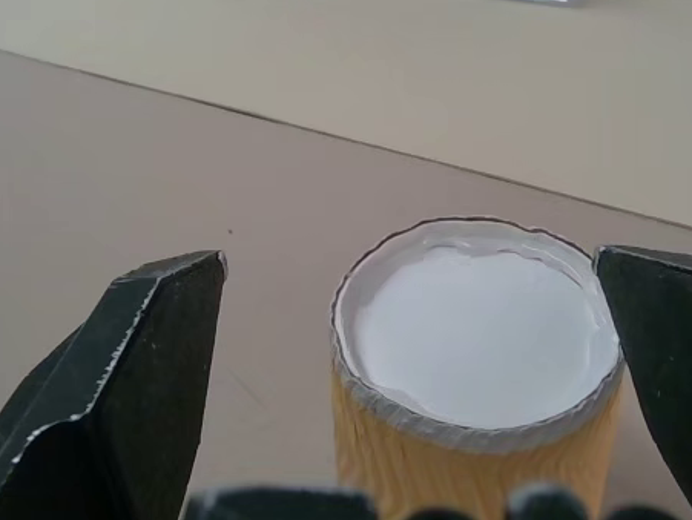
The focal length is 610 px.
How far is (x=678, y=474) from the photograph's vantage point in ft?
0.271

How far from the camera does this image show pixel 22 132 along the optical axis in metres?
0.356

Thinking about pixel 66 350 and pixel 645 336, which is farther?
pixel 645 336

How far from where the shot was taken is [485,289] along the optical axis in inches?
4.51

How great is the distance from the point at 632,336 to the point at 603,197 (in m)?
0.189

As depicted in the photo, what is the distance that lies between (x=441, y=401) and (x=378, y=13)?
1.342ft

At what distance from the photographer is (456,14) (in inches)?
17.11

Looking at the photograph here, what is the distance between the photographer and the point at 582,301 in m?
0.111

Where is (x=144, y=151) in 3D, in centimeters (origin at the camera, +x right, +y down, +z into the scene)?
(-10.8, -5.9, 32.9)

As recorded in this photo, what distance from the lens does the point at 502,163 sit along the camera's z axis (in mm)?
295

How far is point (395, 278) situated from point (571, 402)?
41 mm

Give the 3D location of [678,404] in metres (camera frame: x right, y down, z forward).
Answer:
(0.045, 0.019, 0.081)

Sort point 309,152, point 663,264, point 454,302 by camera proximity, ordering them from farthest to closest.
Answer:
point 309,152, point 454,302, point 663,264

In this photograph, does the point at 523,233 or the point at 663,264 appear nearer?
the point at 663,264

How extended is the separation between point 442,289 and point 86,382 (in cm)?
7.1

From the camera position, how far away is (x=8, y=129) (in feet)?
1.176

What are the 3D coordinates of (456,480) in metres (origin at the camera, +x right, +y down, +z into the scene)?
(0.018, 0.036, 0.101)

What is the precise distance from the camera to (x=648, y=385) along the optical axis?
9.2 cm

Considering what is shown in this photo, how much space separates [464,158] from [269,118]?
116 mm

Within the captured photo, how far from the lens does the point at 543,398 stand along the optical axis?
0.094 m

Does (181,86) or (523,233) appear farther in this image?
(181,86)

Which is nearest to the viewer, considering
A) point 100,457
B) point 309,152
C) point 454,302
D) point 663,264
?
point 100,457
